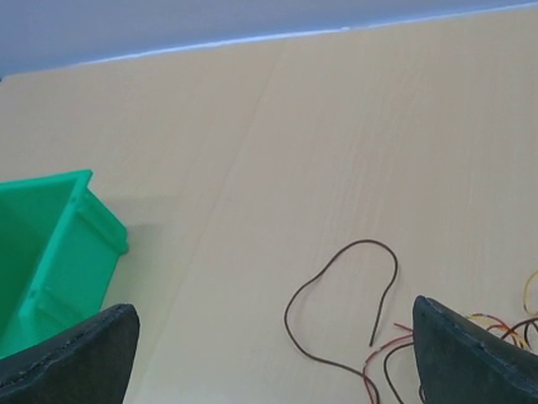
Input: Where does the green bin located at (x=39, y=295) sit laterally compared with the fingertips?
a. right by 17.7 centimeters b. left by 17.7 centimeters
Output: b
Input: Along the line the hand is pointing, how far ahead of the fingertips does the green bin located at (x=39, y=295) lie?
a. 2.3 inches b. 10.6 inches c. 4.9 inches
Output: c
